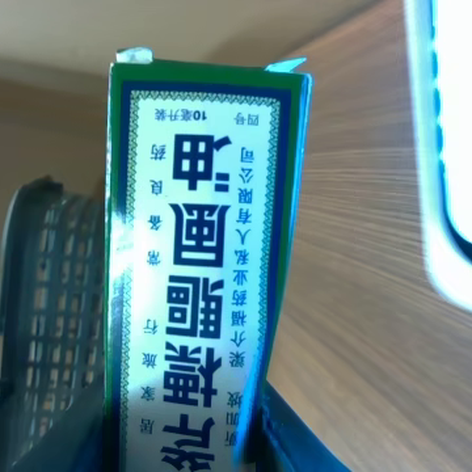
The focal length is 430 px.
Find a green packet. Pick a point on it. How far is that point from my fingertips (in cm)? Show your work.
Where the fingertips would meet: pixel (181, 391), depth ≈ 9.5 cm
Green packet: pixel (207, 119), depth ≈ 6.9 cm
Forward = object depth - fingertip depth = 6.9 - 9.5 = -2.6 cm
Right of the fingertips ≈ 0.4 cm
Down from the fingertips ≈ -5.3 cm
Straight-line distance = √(forward² + right² + down²) = √((-2.6)² + 0.4² + (-5.3)²) = 5.9 cm
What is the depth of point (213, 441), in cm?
7.4
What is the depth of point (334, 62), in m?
0.330
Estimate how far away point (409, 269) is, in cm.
22.0
